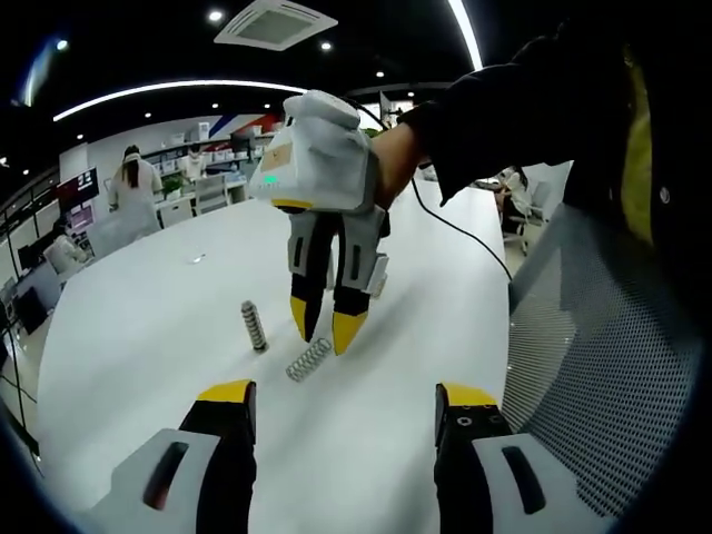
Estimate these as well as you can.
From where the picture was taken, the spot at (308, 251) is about 20 cm away.
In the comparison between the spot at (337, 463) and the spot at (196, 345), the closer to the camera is the spot at (337, 463).
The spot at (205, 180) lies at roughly 239 cm from the camera.
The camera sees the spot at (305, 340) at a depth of 22 cm.
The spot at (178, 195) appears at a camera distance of 251 cm.
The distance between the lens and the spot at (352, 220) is 18 cm.
